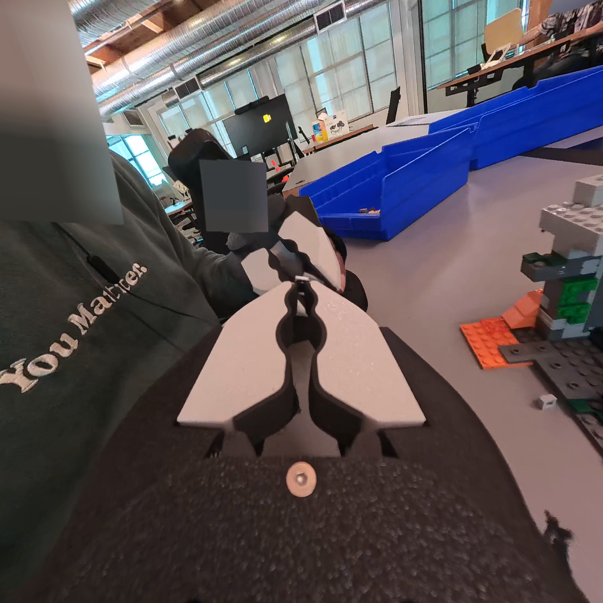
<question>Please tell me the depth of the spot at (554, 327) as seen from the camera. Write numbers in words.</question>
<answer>One hundred eighty-two millimetres.</answer>
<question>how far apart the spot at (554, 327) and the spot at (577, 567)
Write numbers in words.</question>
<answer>One hundred thirty-six millimetres.</answer>
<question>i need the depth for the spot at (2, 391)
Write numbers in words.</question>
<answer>One hundred fifty-seven millimetres.</answer>
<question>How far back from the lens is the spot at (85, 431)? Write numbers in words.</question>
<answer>One hundred seventy-eight millimetres.</answer>
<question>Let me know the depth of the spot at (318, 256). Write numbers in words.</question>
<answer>One hundred seventy-eight millimetres.</answer>
